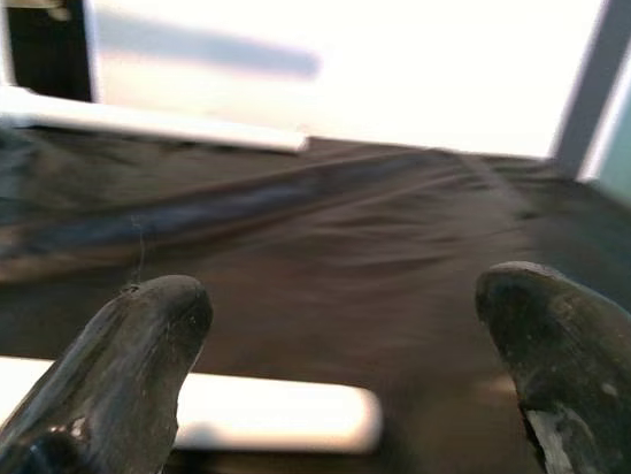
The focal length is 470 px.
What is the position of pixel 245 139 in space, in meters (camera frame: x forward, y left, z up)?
(0.601, 0.091, 0.125)

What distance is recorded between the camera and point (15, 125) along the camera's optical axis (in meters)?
0.566

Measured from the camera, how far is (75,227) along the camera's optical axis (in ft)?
1.083

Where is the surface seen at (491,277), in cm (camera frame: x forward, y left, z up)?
(9.6, -3.6, -0.8)

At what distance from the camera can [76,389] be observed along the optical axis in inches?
2.34

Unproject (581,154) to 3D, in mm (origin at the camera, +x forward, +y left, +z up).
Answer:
(793, -447, 138)

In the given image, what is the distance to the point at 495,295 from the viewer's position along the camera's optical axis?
3.73 inches

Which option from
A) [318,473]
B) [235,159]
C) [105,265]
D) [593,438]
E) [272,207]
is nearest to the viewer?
[593,438]

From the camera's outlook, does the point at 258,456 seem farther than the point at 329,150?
No

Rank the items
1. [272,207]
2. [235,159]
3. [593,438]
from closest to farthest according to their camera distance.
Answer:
[593,438], [272,207], [235,159]

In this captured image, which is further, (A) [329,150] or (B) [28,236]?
(A) [329,150]

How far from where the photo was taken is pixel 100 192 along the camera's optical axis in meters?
0.416

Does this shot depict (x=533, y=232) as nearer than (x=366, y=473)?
No

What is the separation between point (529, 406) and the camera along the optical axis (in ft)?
0.268

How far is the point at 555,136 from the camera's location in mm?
777

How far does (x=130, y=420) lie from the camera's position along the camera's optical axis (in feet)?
0.210

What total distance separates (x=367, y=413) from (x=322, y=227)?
21.5 cm

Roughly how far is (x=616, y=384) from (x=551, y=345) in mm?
14

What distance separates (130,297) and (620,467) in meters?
0.076

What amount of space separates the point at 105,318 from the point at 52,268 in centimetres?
24.2

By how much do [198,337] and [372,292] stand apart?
0.204 m

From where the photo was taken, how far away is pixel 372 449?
0.560 ft

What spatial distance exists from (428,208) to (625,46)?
1.770 feet
